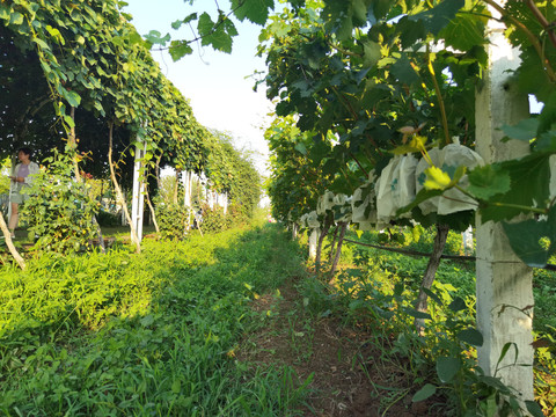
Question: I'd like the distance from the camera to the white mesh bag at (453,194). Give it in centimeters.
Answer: 107.4

